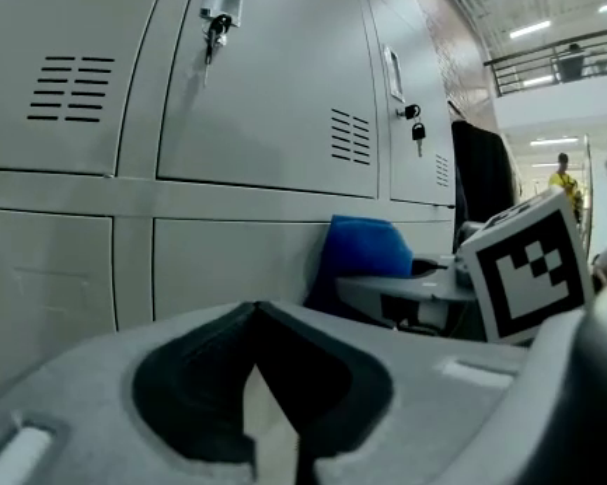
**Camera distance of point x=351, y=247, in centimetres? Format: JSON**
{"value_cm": 19.7}

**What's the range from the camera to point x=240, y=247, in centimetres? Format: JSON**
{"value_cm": 18.3}

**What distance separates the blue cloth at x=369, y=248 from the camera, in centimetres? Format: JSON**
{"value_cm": 19.6}

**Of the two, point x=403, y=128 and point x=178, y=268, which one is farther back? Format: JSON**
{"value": "point x=403, y=128"}

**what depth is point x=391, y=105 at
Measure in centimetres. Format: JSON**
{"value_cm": 28.7}

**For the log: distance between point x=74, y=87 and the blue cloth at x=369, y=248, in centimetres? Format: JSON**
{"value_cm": 28.9}

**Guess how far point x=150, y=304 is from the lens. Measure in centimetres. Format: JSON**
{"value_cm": 14.6}

